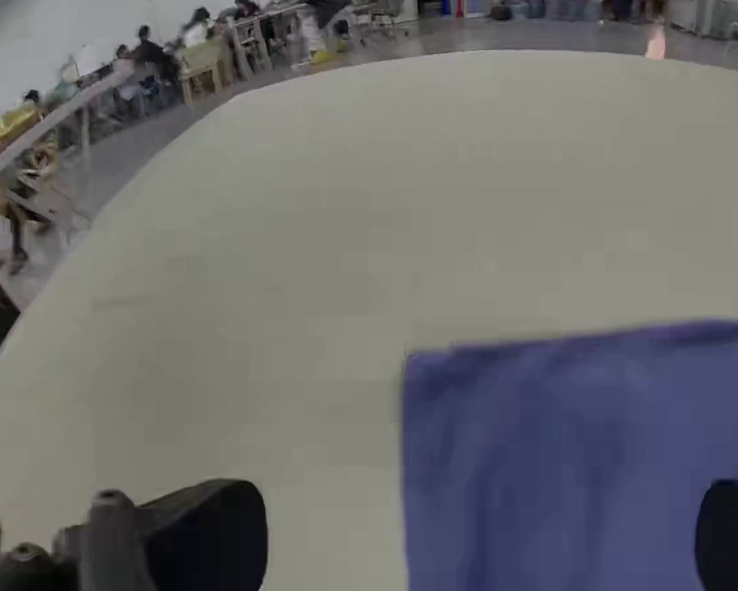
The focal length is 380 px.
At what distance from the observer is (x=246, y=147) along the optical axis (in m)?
0.51

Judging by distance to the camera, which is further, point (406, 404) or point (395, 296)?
point (395, 296)

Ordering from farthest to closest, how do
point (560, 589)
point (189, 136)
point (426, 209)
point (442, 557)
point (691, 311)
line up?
1. point (189, 136)
2. point (426, 209)
3. point (691, 311)
4. point (442, 557)
5. point (560, 589)

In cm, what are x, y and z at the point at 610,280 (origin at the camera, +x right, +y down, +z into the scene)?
(16.0, -1.1, 21.9)

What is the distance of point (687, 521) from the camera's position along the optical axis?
0.11m

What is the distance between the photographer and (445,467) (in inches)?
6.68

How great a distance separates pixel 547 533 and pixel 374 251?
22.4 centimetres

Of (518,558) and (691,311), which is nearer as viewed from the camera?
(518,558)

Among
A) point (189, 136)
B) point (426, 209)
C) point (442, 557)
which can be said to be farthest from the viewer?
point (189, 136)

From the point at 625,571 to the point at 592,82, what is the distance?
629mm

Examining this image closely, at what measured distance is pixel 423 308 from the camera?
24.5cm

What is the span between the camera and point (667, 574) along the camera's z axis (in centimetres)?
10.1

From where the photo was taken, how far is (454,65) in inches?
23.29

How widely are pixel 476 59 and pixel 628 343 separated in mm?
632

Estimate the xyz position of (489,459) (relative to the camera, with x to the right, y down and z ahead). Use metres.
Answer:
(0.054, 0.080, 0.165)

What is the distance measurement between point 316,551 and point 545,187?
0.32 m

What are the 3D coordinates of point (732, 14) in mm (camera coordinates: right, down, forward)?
(4854, -4318, 2634)

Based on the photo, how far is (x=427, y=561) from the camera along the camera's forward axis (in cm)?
14.5

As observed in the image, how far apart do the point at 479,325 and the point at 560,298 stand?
57 mm

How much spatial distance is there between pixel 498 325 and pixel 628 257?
0.380 ft

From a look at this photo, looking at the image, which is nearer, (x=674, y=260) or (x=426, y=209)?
(x=674, y=260)

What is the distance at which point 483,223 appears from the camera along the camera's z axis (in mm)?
285

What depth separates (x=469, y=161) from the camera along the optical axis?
35.1cm
